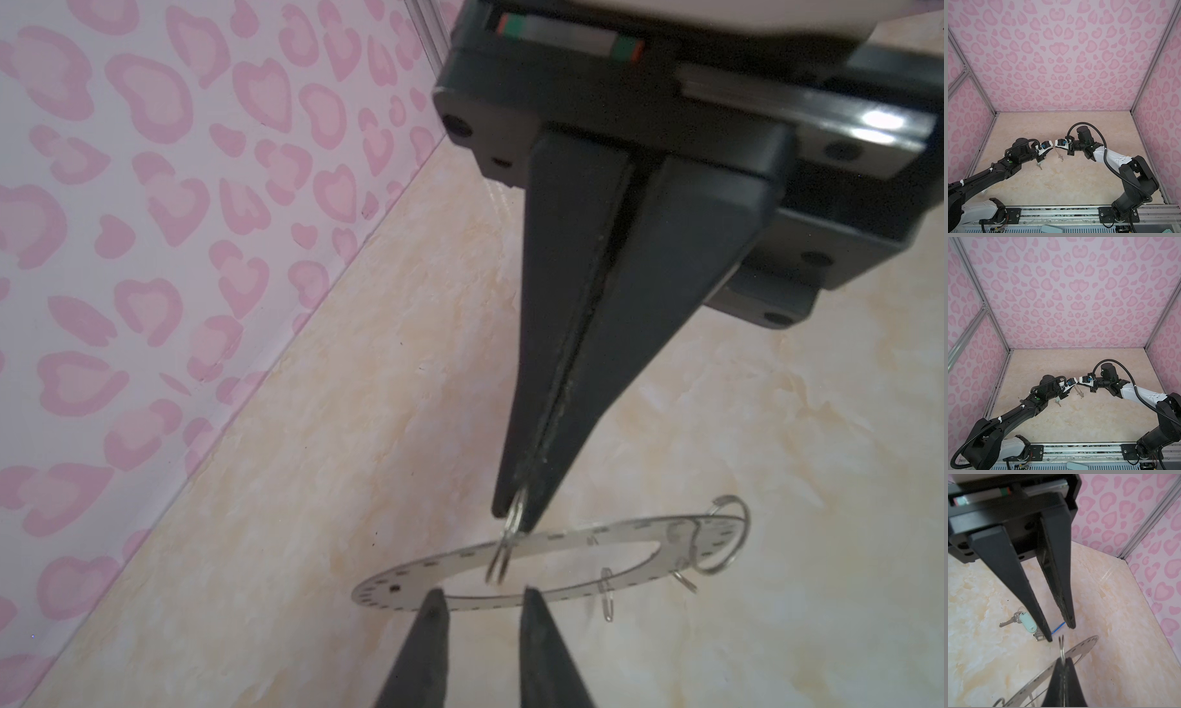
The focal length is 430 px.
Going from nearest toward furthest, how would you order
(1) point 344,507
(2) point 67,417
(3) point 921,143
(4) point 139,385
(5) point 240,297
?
(3) point 921,143
(1) point 344,507
(2) point 67,417
(4) point 139,385
(5) point 240,297

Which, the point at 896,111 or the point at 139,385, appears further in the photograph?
the point at 139,385

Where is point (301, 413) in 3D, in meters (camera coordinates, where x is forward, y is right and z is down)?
(0.449, -0.174, 0.058)

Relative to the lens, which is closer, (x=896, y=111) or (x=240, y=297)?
(x=896, y=111)

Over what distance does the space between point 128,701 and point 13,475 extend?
0.686 ft

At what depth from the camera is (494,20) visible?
0.310 ft

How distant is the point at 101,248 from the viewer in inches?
16.42

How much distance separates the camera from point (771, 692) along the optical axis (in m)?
0.190

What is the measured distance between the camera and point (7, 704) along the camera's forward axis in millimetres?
390

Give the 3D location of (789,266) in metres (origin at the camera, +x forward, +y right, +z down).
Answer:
(0.105, 0.078, -0.020)

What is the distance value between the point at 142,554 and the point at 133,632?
0.242 feet

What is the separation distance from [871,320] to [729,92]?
10.95 inches

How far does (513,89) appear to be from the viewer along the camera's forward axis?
88 mm

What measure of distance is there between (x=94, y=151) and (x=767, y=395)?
582mm

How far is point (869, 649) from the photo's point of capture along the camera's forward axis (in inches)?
7.29

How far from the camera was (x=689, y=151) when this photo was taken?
7.7 centimetres

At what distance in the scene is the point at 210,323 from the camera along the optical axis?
499 millimetres

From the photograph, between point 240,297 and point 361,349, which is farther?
point 240,297

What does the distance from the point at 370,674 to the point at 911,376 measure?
36.0 centimetres

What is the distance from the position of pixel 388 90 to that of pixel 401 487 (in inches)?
22.36

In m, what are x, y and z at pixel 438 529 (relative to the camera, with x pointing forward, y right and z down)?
(0.307, -0.024, 0.118)

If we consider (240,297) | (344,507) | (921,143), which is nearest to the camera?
(921,143)

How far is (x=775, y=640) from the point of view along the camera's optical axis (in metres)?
0.199
